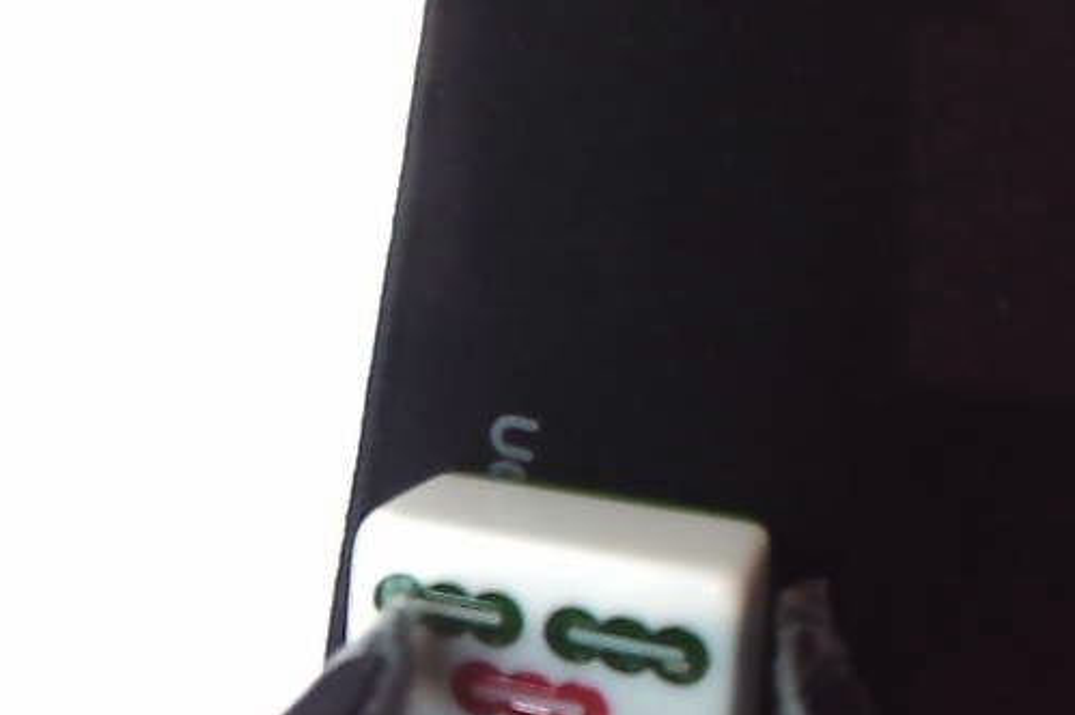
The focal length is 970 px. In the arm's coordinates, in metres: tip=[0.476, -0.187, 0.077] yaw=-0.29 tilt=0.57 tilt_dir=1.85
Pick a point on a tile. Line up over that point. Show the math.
Tile: at (556, 647)
Where the gripper would land: (605, 636)
Error right in the image: about -0.006 m
Error up in the image: about -0.002 m
Image right, in the arm's axes = (cos(yaw), sin(yaw)) = (cos(-0.29), sin(-0.29)) = (0.958, -0.286)
Image up, in the arm's axes = (-sin(yaw), cos(yaw)) = (0.286, 0.958)
Move = error right * image right + error up * image up = -0.006 * (0.958, -0.286) + (-0.002) * (0.286, 0.958) = (-0.006, 0.000) m
Target = tip + move = (0.476, -0.187) + (-0.006, 0.000) = (0.470, -0.187) m
Length of the move = sqrt((-0.006)^2 + 0.000^2) = 0.006 m
Already lined up (within 0.02 m)? 0.006 < 0.02, so yes
